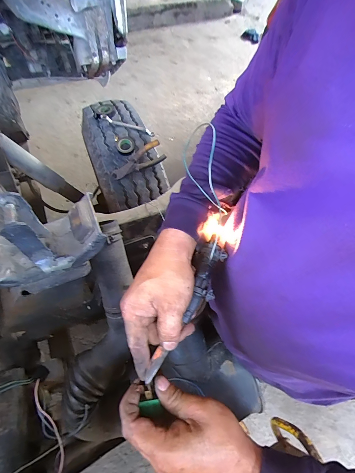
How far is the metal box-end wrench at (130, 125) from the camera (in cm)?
74.5
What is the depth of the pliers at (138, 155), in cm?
69.8
